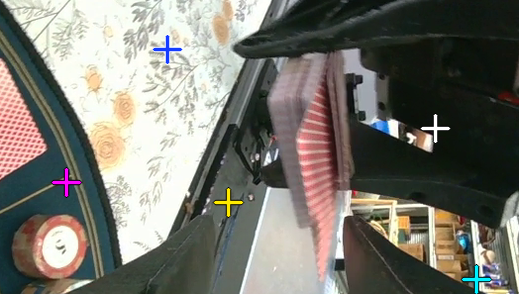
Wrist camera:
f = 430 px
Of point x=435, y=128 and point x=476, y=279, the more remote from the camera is point x=476, y=279.
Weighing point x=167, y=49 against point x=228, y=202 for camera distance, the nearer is point x=167, y=49.
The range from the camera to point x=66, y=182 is thirty-one centimetres.
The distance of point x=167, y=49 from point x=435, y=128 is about thirty centimetres.
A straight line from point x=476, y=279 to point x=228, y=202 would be three hundred ninety-one centimetres long.
